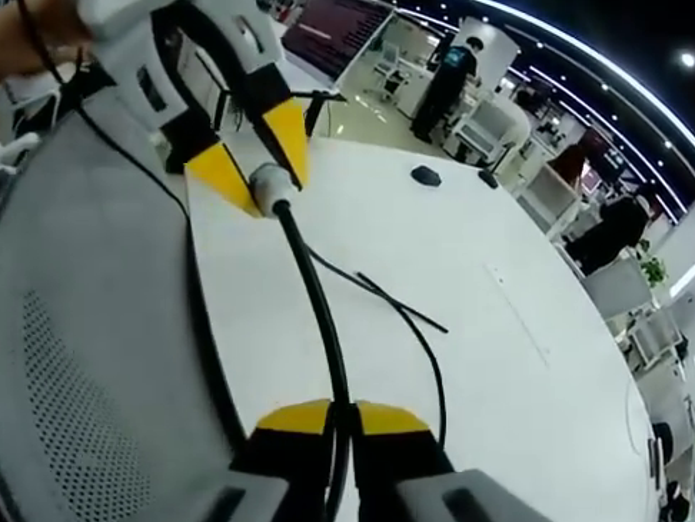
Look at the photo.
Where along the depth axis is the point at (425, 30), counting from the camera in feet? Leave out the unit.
14
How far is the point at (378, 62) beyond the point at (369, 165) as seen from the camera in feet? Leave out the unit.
11
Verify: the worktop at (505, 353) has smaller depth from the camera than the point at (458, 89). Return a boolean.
true
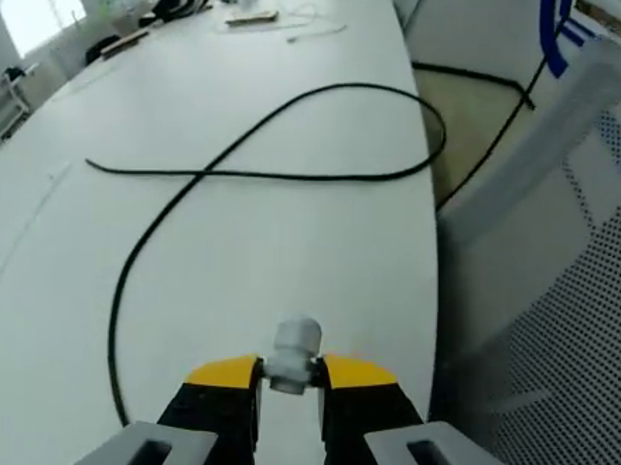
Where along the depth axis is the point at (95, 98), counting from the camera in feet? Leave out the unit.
2
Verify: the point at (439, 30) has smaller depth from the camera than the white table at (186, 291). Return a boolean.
false
